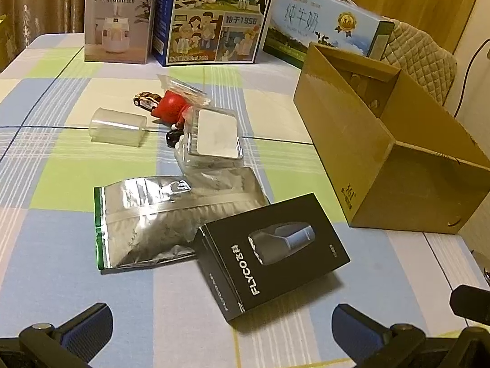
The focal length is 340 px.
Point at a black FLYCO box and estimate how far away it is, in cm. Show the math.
Position in the image: (255, 255)
Edges: (249, 211), (288, 291)
Size in pixels = sqrt((288 - 249)**2 + (291 - 211)**2) = 89 px
Actual size ~ 7.7 cm
Distance from the camera = focal length * actual size / size in pixels = 340 * 7.7 / 89 = 29.4 cm
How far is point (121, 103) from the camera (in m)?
0.51
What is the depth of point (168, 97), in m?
0.47
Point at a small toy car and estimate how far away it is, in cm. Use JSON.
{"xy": [148, 101], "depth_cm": 49.8}
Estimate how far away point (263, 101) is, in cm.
59.9
